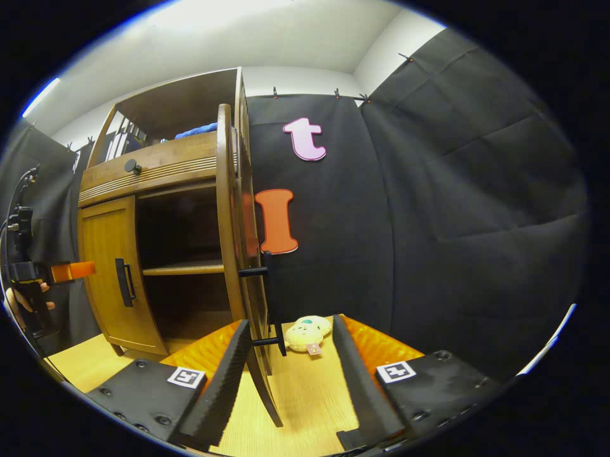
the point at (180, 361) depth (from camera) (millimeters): 68
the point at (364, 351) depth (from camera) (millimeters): 87
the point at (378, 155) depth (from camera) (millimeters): 938
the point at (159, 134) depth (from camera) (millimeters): 733
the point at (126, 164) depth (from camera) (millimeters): 334
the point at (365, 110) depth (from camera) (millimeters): 963
